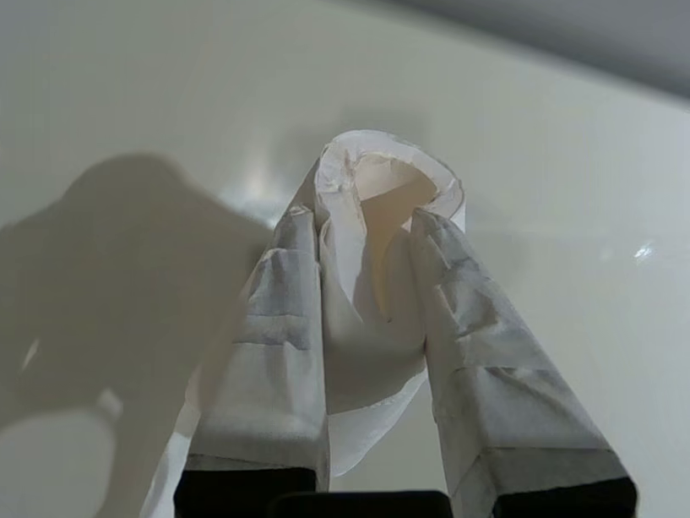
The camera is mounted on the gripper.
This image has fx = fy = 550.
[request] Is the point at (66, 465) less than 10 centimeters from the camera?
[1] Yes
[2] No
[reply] [2] No
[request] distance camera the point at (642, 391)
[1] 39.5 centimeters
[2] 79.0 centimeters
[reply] [1] 39.5 centimeters
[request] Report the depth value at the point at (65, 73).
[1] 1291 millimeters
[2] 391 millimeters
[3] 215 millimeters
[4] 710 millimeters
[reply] [3] 215 millimeters
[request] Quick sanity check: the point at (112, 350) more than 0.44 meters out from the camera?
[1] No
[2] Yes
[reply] [1] No
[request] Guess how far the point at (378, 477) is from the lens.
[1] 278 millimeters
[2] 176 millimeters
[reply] [1] 278 millimeters
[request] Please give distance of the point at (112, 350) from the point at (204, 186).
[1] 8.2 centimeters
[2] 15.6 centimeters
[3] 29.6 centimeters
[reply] [1] 8.2 centimeters
